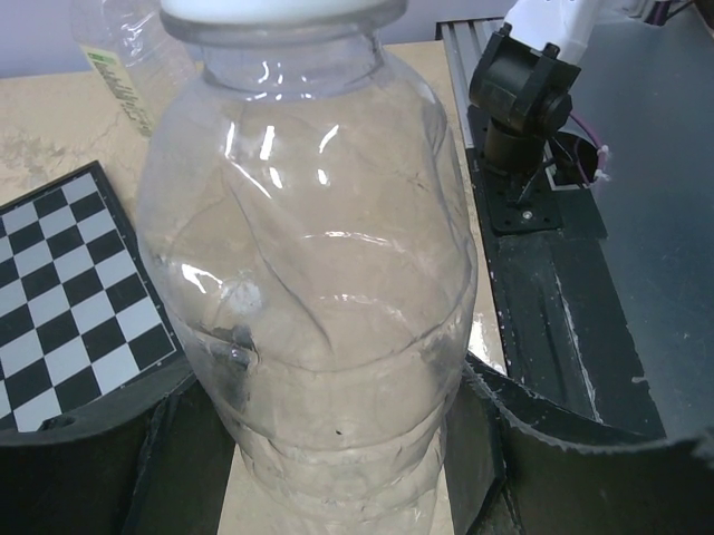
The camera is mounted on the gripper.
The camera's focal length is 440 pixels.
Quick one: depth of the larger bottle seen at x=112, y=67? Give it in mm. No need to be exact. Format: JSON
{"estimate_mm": 417}
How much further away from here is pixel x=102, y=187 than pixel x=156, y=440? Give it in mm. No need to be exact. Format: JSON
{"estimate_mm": 430}
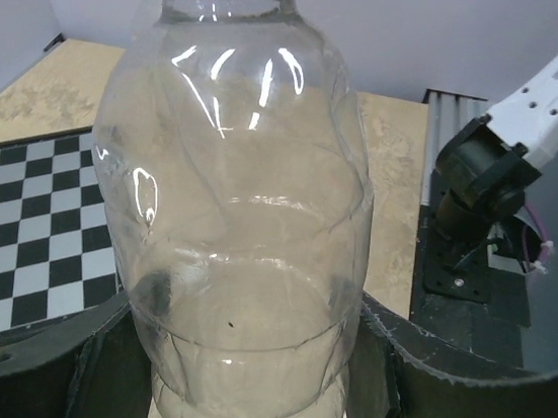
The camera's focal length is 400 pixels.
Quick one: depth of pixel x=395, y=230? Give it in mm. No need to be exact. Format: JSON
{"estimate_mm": 500}
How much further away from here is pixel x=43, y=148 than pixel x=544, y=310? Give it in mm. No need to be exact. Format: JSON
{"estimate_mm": 120}
